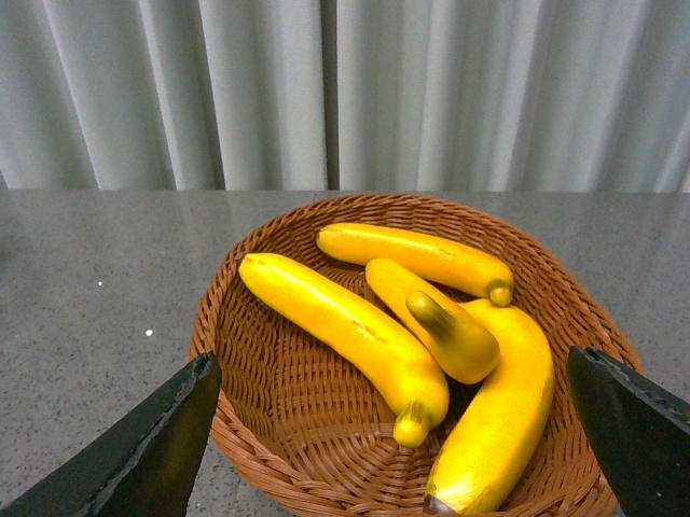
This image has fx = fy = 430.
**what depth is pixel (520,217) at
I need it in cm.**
about 56.0 centimeters

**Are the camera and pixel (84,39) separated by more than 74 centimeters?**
no

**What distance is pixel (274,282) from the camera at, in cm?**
about 30.5 centimeters

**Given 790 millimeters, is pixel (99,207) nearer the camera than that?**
yes

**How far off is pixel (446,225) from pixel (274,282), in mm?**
about 190 millimeters

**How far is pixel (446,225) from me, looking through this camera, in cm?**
about 41.3 centimeters

